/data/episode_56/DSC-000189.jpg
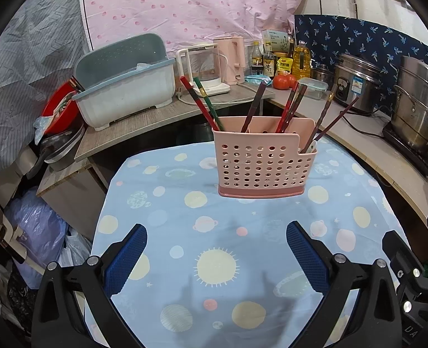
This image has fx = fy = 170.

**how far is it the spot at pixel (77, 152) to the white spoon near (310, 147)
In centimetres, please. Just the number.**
68.7

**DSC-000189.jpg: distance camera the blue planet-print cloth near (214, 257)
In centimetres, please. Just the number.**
25.7

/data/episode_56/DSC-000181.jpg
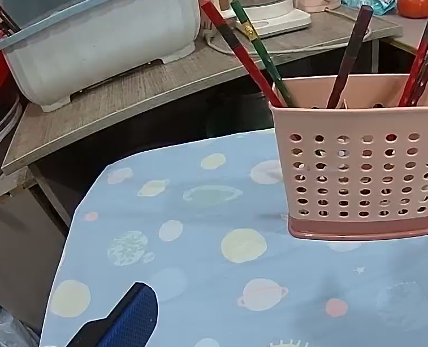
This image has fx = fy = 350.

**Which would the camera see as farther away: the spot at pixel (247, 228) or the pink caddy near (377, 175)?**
spot at pixel (247, 228)

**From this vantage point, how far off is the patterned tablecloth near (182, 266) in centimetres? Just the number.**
35.3

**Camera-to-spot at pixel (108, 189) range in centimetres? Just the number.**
49.6

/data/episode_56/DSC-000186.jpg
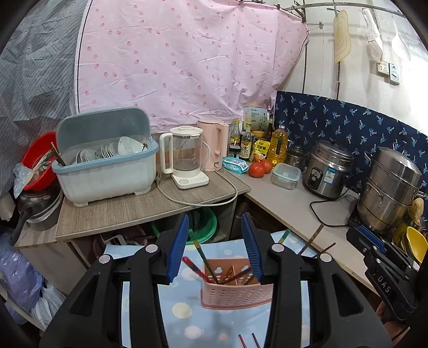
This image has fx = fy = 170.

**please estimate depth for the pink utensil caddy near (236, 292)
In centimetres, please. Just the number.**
25.2

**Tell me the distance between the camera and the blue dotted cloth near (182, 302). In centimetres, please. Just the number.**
30.5

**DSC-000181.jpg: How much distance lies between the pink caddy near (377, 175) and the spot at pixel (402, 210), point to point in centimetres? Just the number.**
5.8

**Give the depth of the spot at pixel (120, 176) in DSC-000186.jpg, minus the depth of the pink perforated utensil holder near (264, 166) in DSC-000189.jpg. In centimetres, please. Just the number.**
20.4

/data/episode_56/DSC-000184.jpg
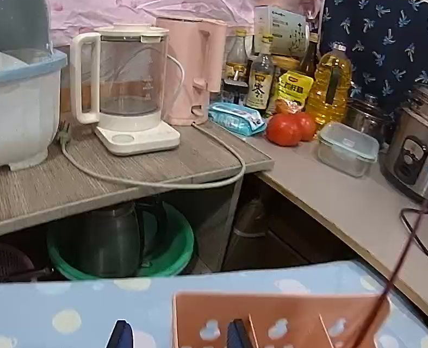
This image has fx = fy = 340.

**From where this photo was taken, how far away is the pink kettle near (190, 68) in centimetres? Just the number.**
69.2

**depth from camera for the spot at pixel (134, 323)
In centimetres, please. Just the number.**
35.1

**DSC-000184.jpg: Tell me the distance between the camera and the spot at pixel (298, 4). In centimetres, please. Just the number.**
109.5

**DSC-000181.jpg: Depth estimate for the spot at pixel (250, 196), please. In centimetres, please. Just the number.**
40.8

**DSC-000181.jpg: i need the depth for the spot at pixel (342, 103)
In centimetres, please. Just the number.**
29.8

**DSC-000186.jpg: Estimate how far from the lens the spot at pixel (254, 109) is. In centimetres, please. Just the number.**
111.3

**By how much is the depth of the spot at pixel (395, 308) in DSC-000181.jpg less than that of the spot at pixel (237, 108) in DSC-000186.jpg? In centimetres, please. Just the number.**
80.3

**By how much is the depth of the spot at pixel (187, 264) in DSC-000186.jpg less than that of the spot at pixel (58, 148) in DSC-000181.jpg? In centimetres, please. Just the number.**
35.2

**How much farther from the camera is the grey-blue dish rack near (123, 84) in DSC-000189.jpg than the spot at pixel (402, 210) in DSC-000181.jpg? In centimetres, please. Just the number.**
17.7

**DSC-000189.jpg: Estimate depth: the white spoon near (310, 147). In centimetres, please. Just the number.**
28.4

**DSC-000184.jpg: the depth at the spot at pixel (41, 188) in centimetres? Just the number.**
45.9

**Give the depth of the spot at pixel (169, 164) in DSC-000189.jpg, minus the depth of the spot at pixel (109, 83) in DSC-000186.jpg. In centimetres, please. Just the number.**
-8.5

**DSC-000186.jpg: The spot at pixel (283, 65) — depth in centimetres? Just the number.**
94.5

